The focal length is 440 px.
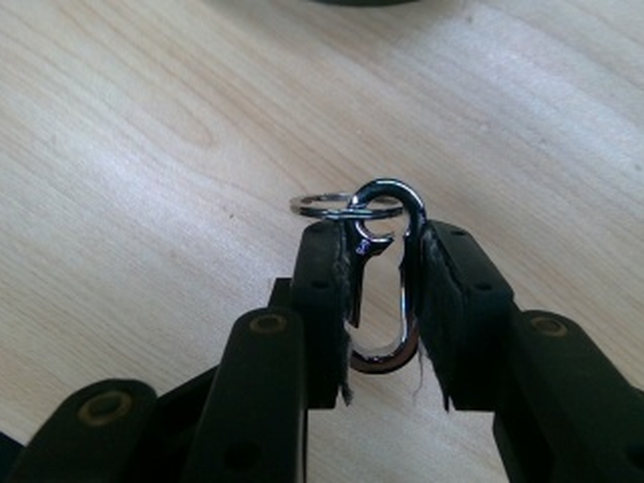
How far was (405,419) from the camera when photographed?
0.510ft

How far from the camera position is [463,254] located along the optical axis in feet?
0.266

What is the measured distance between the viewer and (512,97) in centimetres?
13.7

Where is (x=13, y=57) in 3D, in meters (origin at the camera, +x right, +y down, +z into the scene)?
(-0.102, -0.061, 0.149)

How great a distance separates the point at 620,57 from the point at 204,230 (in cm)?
14.7

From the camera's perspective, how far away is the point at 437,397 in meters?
0.153

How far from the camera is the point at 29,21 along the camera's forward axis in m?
0.147

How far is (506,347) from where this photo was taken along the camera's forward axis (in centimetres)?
7.1

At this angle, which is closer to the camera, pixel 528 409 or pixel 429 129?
pixel 528 409

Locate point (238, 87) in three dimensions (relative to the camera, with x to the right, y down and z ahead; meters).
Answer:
(-0.027, -0.050, 0.144)

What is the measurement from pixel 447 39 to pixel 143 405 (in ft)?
0.433

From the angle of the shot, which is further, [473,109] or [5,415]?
[5,415]

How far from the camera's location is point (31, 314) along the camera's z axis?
0.161 meters

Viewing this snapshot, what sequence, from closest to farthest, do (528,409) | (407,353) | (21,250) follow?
(528,409)
(407,353)
(21,250)

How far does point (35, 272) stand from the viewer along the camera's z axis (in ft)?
0.520

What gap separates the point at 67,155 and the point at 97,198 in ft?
0.056

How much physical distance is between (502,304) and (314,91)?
0.099 m
